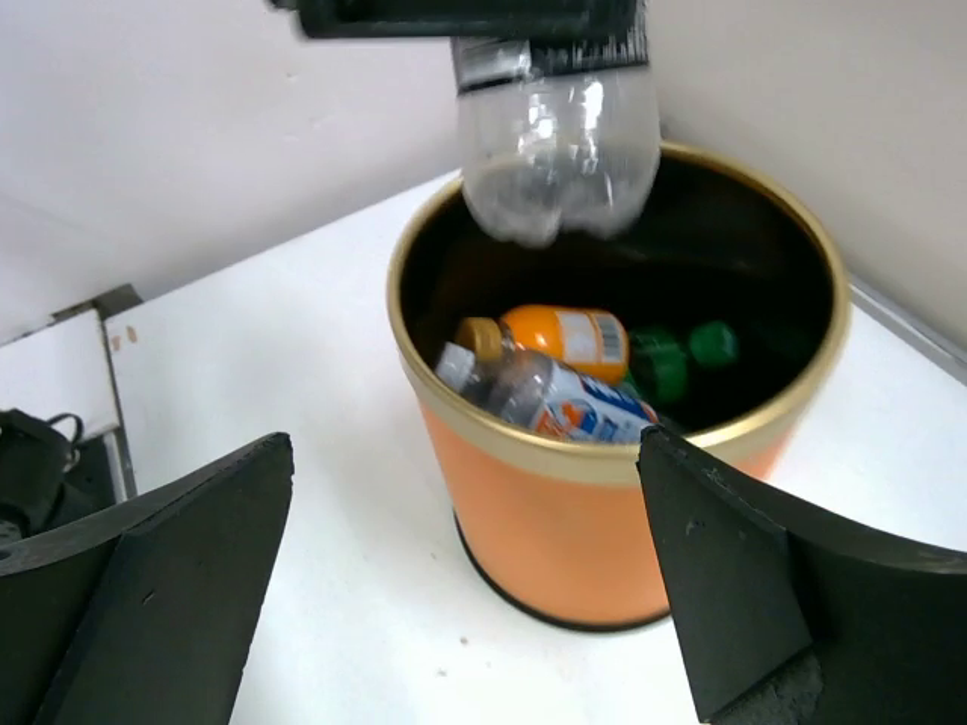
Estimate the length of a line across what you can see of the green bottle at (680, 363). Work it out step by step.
True size ≈ 7.7 cm
Edge pixels: (629, 368), (737, 358)
Size in pixels = √((737 − 629)² + (368 − 358)²) = 108 px
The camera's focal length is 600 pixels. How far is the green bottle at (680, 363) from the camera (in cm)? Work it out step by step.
Depth = focal length × true size / size in pixels = 600 × 7.7 / 108 = 42.8 cm
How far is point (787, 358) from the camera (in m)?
0.331
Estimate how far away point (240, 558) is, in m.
0.118
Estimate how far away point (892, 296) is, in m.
0.610
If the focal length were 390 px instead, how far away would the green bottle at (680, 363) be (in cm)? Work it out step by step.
Depth = focal length × true size / size in pixels = 390 × 7.7 / 108 = 27.8 cm
